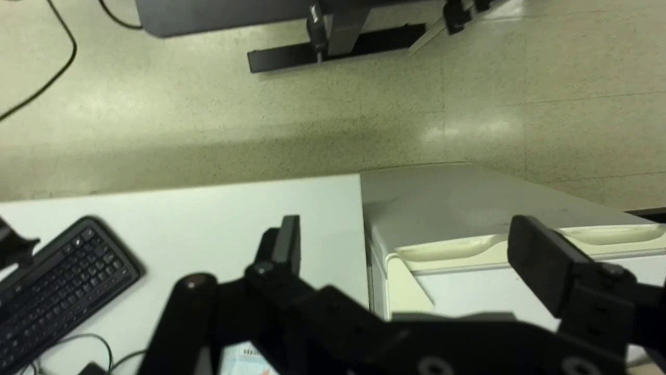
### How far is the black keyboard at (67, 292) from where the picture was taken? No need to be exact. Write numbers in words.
two feet

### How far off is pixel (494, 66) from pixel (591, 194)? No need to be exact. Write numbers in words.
two feet

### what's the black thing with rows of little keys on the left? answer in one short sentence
it's a computer keyboard.

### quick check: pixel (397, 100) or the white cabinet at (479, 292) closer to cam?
the white cabinet at (479, 292)

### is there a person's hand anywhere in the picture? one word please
no

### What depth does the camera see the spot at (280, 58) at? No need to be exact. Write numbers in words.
four feet

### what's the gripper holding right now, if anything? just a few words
nothing, it's empty

